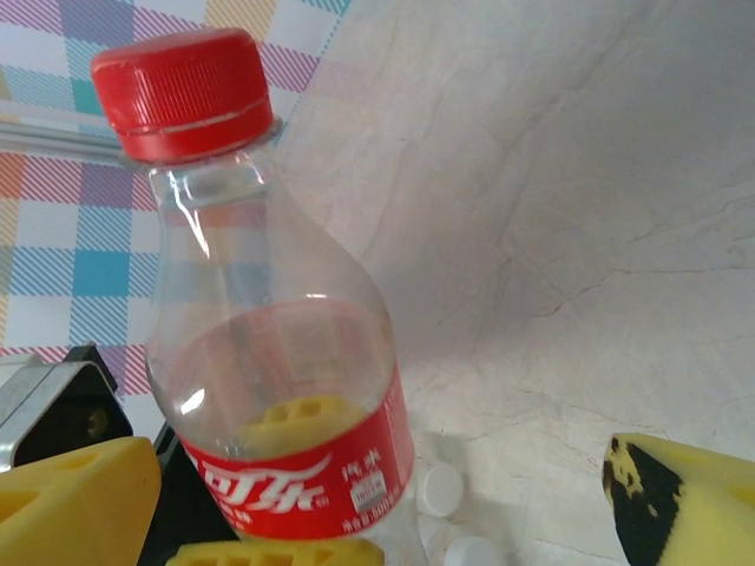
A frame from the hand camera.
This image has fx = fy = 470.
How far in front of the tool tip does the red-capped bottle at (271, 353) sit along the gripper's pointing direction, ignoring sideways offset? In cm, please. 1.6
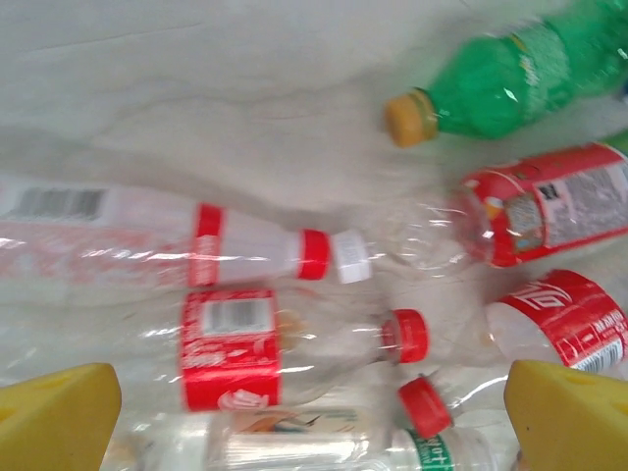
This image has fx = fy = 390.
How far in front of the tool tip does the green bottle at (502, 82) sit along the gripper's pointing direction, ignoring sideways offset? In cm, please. 15.4
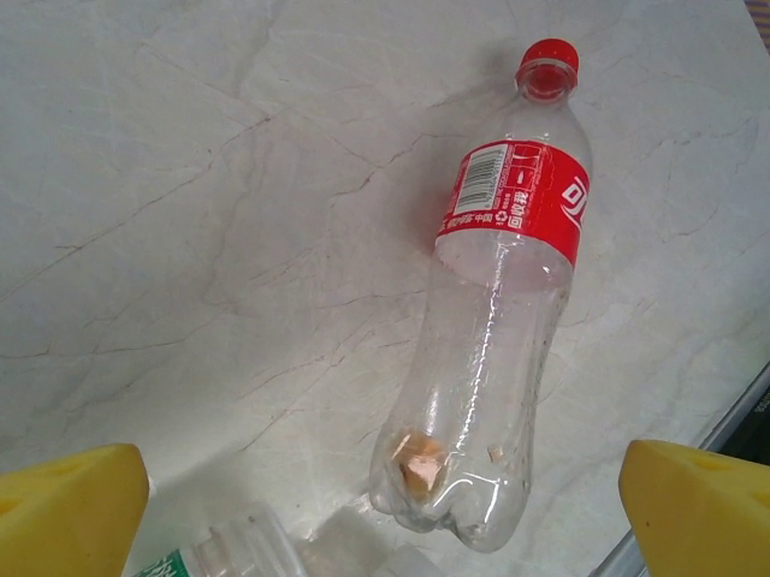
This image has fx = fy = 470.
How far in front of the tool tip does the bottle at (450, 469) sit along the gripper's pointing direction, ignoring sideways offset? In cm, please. 5.3
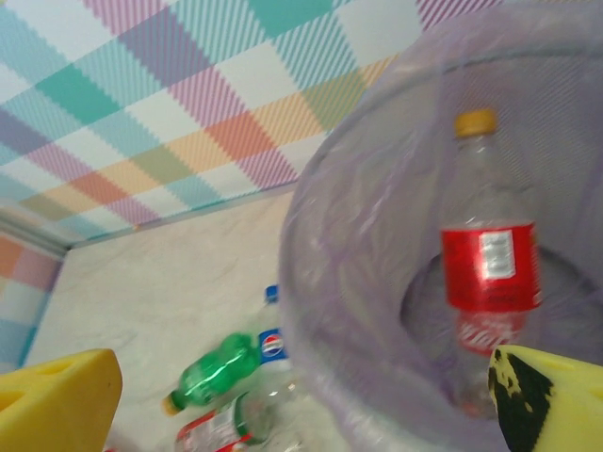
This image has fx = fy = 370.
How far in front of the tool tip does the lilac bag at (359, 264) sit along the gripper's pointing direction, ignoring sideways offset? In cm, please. 18.5
